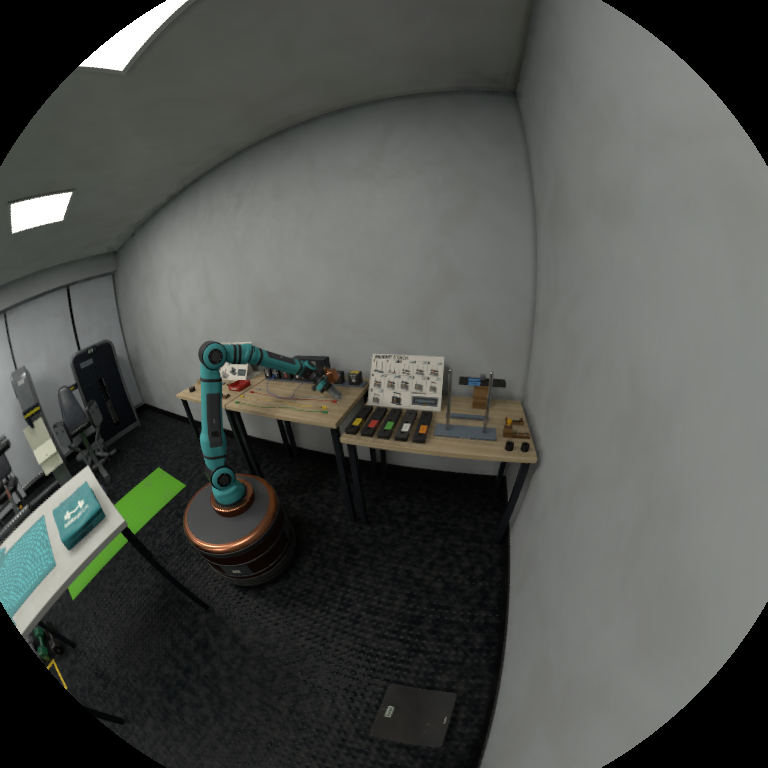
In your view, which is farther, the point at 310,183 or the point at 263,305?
the point at 263,305

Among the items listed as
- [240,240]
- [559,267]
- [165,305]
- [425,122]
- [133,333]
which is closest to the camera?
[559,267]

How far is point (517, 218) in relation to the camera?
106.9cm

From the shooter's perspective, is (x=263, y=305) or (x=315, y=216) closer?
(x=315, y=216)

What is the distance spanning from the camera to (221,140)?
1.01m

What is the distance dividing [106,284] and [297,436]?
12.842 ft

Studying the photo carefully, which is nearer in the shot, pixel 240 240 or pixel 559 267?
pixel 559 267

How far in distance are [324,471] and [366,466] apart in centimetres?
35.1

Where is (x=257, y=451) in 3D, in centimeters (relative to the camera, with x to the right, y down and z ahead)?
(-121.5, 64.8, 230.2)

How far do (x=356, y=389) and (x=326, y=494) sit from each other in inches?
33.93

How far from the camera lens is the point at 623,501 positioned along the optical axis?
360 mm

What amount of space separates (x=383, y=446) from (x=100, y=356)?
3834mm

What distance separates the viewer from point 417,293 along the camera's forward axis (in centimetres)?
140.5

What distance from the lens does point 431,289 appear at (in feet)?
4.50

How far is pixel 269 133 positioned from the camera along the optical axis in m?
1.13

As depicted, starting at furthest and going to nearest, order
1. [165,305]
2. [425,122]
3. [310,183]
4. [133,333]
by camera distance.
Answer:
[133,333] > [165,305] > [310,183] > [425,122]

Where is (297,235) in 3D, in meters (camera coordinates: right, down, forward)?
(-0.549, -0.942, 1.445)

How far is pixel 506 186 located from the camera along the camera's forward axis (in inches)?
39.74

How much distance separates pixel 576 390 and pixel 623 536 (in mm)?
508

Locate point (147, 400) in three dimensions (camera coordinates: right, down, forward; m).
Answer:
(-3.852, 0.269, 3.118)

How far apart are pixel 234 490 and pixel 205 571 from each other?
0.74m

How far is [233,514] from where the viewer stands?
3.540 ft

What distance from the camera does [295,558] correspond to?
1300 mm
